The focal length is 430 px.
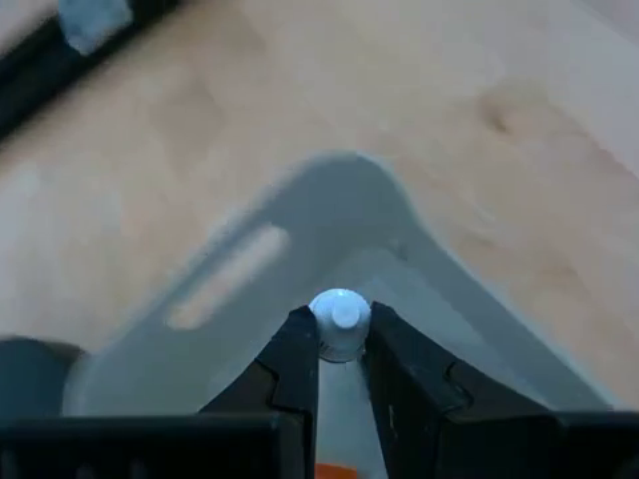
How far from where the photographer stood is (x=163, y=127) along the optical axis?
27.7cm

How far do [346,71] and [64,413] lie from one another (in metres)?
0.23

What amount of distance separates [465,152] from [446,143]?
1.0 cm

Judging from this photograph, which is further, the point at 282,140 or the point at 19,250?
the point at 19,250

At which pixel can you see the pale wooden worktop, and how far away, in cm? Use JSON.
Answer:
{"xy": [559, 160], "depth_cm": 19.8}

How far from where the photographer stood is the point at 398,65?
9.39 inches

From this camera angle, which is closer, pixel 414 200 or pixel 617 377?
pixel 617 377

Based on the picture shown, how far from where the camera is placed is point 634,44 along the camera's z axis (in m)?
0.20

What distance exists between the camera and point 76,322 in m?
0.25

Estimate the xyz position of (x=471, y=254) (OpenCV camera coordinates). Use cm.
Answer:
(6.8, 0.7, 19.6)

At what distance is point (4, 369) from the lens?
0.22 m

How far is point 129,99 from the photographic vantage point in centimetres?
29.5

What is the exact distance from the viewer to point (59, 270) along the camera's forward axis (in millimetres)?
265

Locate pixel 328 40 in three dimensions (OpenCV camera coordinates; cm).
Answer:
(0.5, -11.9, 25.9)

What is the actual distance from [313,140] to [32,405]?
0.658 feet

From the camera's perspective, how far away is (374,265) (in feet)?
0.66

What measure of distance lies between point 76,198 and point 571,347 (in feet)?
0.96

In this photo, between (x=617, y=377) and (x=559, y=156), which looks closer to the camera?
(x=617, y=377)
